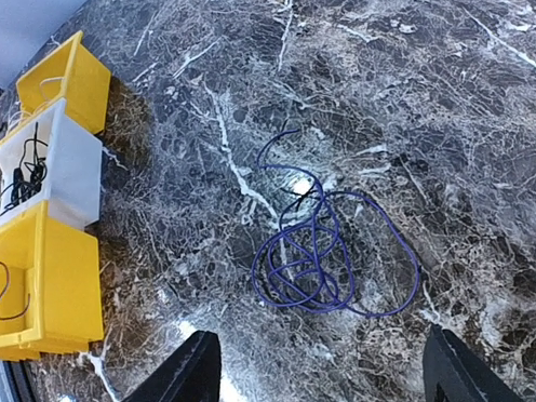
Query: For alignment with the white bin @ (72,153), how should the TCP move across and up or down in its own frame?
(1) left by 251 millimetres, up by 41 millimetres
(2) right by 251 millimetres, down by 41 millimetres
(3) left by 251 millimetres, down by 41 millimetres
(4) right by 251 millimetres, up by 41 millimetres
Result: 3
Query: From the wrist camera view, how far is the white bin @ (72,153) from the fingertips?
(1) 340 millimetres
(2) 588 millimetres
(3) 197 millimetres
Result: 1
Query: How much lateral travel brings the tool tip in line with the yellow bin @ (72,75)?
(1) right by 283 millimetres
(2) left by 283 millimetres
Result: 2
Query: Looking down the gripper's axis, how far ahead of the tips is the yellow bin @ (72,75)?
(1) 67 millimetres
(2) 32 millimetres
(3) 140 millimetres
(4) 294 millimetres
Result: 4
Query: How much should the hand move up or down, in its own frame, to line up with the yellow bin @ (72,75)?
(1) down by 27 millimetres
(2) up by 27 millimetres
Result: 2
